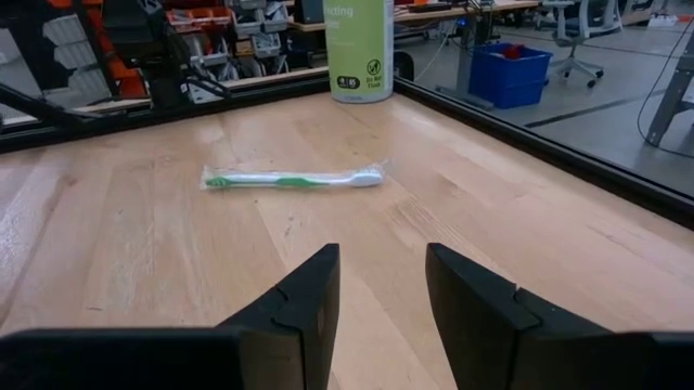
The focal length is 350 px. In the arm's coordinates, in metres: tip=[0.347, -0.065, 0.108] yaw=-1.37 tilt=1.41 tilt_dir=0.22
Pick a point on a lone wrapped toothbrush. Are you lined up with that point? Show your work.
Lone wrapped toothbrush: at (293, 178)
Spot straight below the gripper: below the image
Gap right in the image ≈ -0.077 m
Gap up in the image ≈ 0.241 m
Image right, in the arm's axes = (cos(yaw), sin(yaw)) = (cos(-1.37), sin(-1.37)) = (0.199, -0.980)
Image up, in the arm's axes = (-sin(yaw), cos(yaw)) = (0.980, 0.199)
Move = gap right × image right + gap up × image up = -0.077 × (0.199, -0.980) + 0.241 × (0.980, 0.199) = (0.221, 0.123) m
New position = tip + move = (0.347, -0.065) + (0.221, 0.123) = (0.568, 0.058) m
Length of the move = √(0.221² + 0.123²) = 0.253 m
Lined up (within 0.02 m)? 0.253 ≥ 0.02, so no
